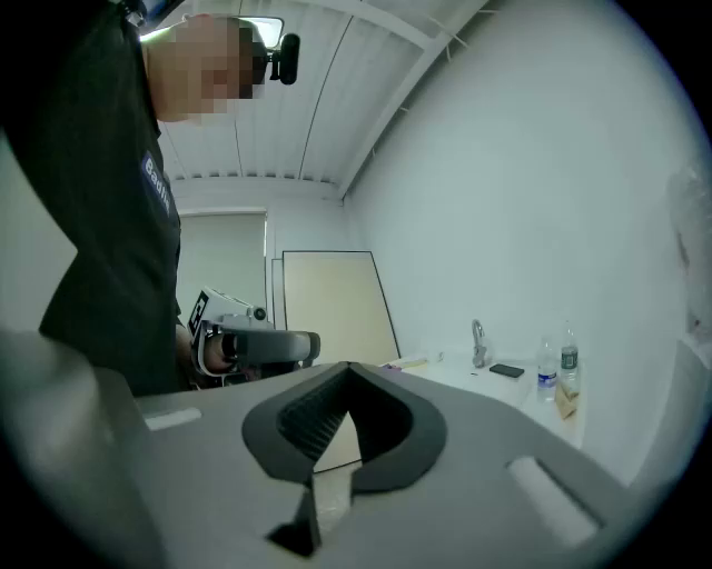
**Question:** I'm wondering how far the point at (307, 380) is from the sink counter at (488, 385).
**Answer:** around 90 cm

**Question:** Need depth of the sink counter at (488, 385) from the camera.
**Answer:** around 56 cm

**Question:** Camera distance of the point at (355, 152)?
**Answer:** around 157 cm

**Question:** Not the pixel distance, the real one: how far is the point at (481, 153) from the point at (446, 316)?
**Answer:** around 96 cm

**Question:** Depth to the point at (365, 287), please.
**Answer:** around 150 cm

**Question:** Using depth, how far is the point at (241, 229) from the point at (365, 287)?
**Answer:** around 148 cm

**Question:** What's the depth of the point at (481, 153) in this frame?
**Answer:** around 64 cm

